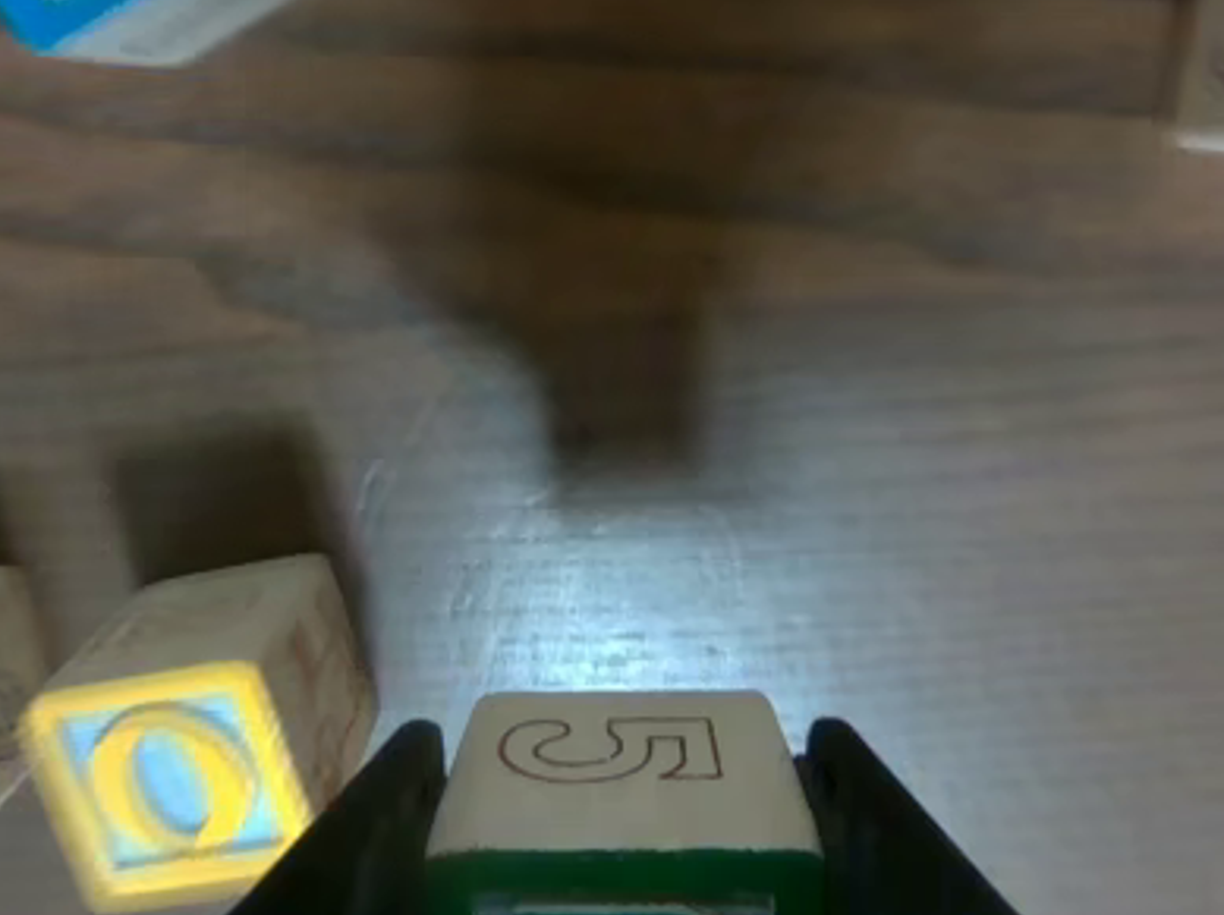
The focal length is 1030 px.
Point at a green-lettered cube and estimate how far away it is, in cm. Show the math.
Location: (621, 834)
Endpoints: (432, 839), (816, 839)
Size in the image = 816 − 432 = 384 px
Real size ≈ 2.8 cm
Depth = focal length × real size / size in the image = 1030 × 2.8 / 384 = 7.5 cm
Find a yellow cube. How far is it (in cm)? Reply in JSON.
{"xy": [202, 721], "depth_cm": 11.8}
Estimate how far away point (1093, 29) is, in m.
0.122
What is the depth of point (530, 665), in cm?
14.9
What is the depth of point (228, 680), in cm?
11.7
